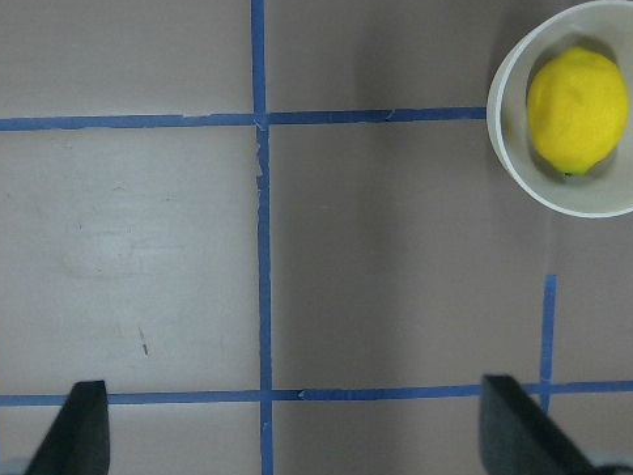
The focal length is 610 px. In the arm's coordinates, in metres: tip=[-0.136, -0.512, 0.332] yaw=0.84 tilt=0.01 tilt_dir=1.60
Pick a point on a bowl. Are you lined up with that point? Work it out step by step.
Bowl: pixel (606, 199)
Where the gripper would land: (258, 197)
Offset right in the picture: about 0.256 m
Offset up in the picture: about 0.001 m
Picture right, in the arm's axes = (cos(yaw), sin(yaw)) = (cos(0.84), sin(0.84)) = (0.667, 0.745)
Picture up, in the arm's axes = (-sin(yaw), cos(yaw)) = (-0.745, 0.667)
Move = offset right * picture right + offset up * picture up = 0.256 * (0.667, 0.745) + 0.001 * (-0.745, 0.667) = (0.170, 0.191) m
New position = tip + move = (-0.136, -0.512) + (0.170, 0.191) = (0.034, -0.321) m
Distance to move = sqrt(0.170^2 + 0.191^2) = 0.256 m
Lined up (within 0.02 m)? 0.256 >= 0.02, so no
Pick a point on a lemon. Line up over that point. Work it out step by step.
Lemon: pixel (576, 111)
Where the gripper would land: (258, 197)
Offset right in the picture: about 0.227 m
Offset up in the picture: about 0.066 m
Picture right, in the arm's axes = (cos(yaw), sin(yaw)) = (cos(0.84), sin(0.84)) = (0.667, 0.745)
Picture up, in the arm's axes = (-sin(yaw), cos(yaw)) = (-0.745, 0.667)
Move = offset right * picture right + offset up * picture up = 0.227 * (0.667, 0.745) + 0.066 * (-0.745, 0.667) = (0.102, 0.213) m
New position = tip + move = (-0.136, -0.512) + (0.102, 0.213) = (-0.034, -0.299) m
Distance to move = sqrt(0.102^2 + 0.213^2) = 0.236 m
Lined up already (within 0.02 m)? 0.236 >= 0.02, so no
